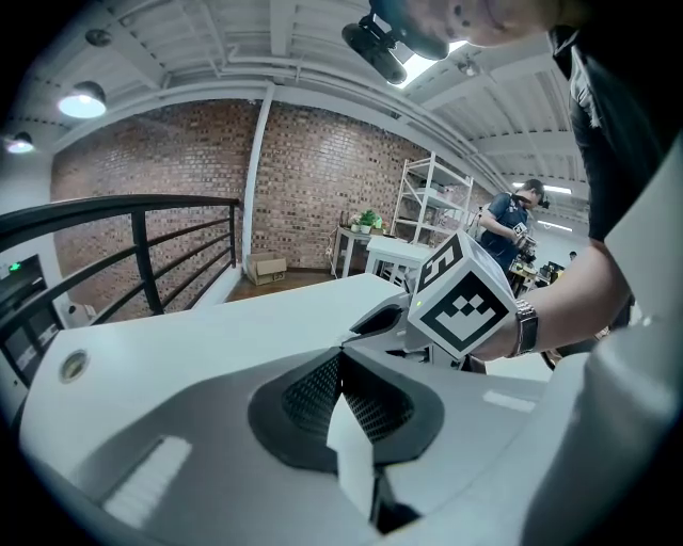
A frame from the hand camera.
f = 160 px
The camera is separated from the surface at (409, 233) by 264.6 cm.
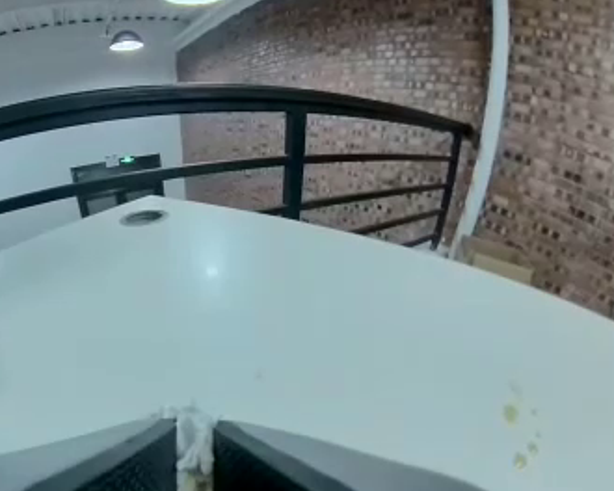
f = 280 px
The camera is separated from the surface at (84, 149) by 392.9 cm.
